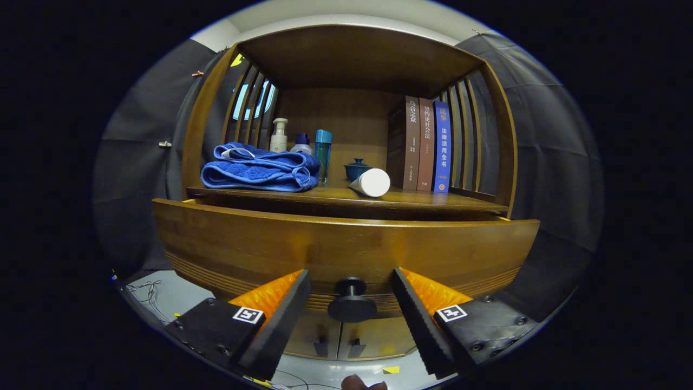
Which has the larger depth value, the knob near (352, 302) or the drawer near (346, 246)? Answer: The drawer.
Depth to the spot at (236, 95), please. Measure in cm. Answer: 25.3 centimetres.
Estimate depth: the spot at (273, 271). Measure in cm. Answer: 14.5 centimetres.
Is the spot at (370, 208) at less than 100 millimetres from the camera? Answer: No.
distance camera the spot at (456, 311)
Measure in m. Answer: 0.061 metres.
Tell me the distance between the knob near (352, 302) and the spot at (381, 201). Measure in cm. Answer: 12.6 centimetres.
